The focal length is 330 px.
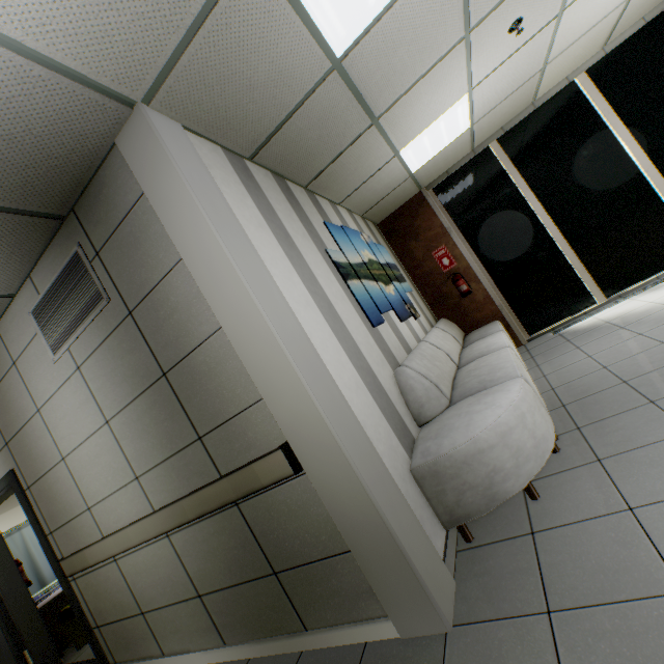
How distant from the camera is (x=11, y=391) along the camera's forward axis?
3.09m

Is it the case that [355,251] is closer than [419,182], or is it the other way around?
[355,251]

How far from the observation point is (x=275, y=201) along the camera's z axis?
9.43 feet

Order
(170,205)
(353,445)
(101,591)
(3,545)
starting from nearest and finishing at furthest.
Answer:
(353,445), (170,205), (101,591), (3,545)

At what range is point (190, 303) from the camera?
2.04m

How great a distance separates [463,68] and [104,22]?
3.26m

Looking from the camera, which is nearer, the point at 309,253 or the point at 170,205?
the point at 170,205

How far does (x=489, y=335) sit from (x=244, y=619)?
4.28 m

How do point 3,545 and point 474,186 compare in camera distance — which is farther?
point 474,186

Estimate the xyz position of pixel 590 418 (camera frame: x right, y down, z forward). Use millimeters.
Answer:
(2056, 688, 2637)

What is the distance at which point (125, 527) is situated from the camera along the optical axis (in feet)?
8.55

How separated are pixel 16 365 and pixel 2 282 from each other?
853 mm

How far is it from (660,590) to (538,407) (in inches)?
48.1

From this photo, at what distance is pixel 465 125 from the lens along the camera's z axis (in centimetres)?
458

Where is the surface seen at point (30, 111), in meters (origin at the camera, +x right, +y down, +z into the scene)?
(-1.51, -1.10, 1.66)

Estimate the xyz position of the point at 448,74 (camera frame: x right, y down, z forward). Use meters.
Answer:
(1.16, -2.57, 3.31)

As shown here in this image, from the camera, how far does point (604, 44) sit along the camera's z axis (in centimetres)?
472

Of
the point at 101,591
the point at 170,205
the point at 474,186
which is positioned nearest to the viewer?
the point at 170,205

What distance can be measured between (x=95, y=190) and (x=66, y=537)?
3135 mm

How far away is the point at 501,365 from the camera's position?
9.91 ft

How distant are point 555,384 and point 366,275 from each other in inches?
93.2

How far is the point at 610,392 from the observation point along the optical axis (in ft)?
9.27

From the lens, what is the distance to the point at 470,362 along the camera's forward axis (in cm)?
387
